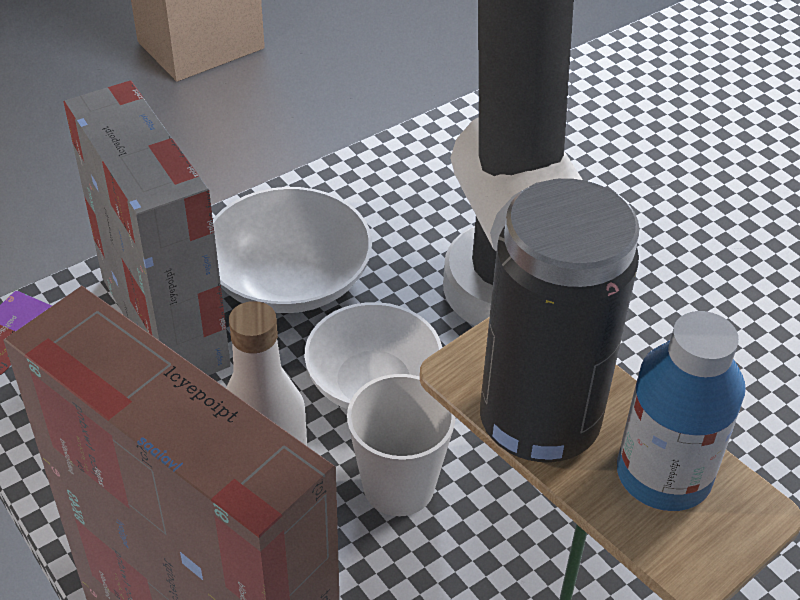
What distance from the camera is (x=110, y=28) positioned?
2.475 metres

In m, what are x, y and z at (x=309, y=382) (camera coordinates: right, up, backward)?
(-0.077, -0.070, -1.045)

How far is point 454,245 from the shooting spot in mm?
1115

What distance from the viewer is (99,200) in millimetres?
996

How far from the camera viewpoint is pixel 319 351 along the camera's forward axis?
41.04 inches

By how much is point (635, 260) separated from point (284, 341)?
1.809ft

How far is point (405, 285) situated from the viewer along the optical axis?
112.7cm

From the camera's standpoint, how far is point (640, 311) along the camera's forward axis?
1.111 m

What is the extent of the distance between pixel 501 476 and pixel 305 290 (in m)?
0.261

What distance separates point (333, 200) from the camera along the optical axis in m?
1.146

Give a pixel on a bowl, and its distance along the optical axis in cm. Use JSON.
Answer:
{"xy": [366, 347], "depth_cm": 106.6}

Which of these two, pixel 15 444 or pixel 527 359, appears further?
pixel 15 444

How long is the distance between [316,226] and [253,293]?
0.096 m

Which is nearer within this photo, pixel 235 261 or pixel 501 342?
pixel 501 342

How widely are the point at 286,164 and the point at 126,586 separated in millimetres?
1461

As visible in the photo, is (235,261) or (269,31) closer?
(235,261)

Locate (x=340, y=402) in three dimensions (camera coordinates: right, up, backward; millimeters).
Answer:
(-48, -83, -989)

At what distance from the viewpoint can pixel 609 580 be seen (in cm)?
91.9
